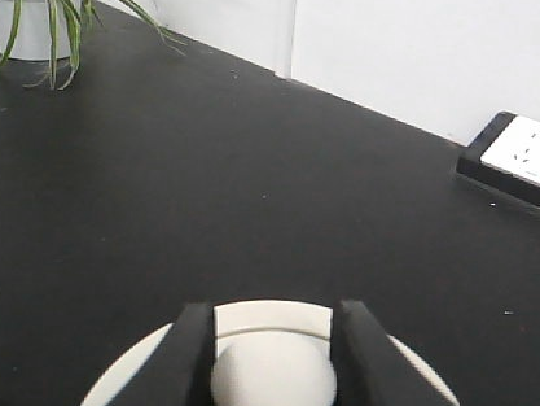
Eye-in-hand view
1. The spot at pixel [175, 20] and the spot at pixel [326, 372]: distance? I need it in metres. Answer in JSON.
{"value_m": 1.359}
2. The spot at pixel [479, 1] and the spot at pixel [154, 151]: distance? I need it in metres. Answer in JSON.
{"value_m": 0.470}
3. The spot at pixel [336, 187] and the spot at pixel [369, 119]: distance? I need it in metres. Answer in JSON.
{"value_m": 0.248}
4. Is the spot at pixel [175, 20] or the spot at pixel [336, 187] the nearer one? Answer in JSON.
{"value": "spot at pixel [336, 187]"}
5. Compute the depth of the spot at pixel [369, 119] in camera coordinates. I need it in metres. Answer in JSON.
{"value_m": 0.987}
6. is the spot at pixel [326, 372] further away than 0.058 metres from cam
Answer in JSON.
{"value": true}
